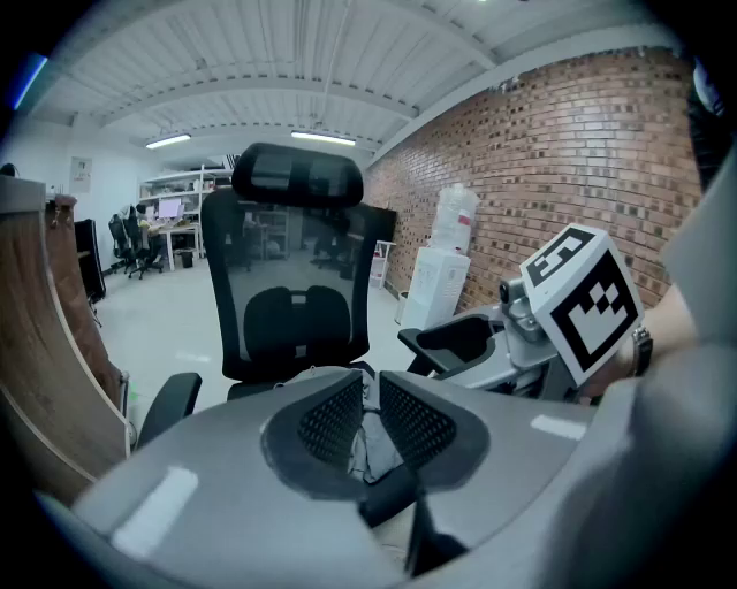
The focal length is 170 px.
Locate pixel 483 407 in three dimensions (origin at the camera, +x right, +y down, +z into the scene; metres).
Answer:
(0.046, 0.049, 0.055)

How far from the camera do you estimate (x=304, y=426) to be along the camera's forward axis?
0.199ft

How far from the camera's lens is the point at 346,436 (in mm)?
90

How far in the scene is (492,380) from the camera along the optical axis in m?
0.092

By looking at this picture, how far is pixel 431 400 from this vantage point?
69mm

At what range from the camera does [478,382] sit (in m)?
0.095

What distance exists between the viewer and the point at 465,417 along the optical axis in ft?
0.176

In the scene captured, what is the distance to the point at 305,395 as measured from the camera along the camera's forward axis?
74mm

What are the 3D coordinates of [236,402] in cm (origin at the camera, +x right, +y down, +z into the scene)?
(-6.0, 5.2, 5.9)

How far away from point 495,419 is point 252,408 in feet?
0.317

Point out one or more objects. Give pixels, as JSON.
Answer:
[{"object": "grey cloth", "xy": [371, 443]}]

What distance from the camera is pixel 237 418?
0.048 metres
